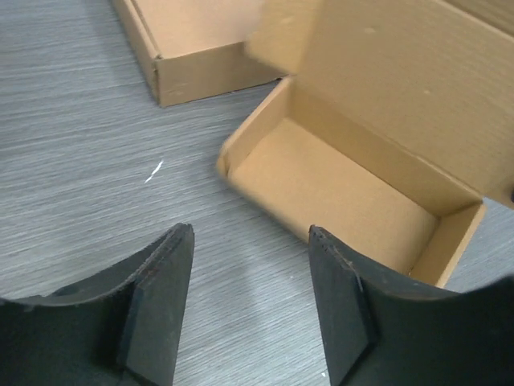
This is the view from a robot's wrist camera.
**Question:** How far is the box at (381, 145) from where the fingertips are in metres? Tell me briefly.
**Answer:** The distance separating the box at (381, 145) from the fingertips is 0.157 m.

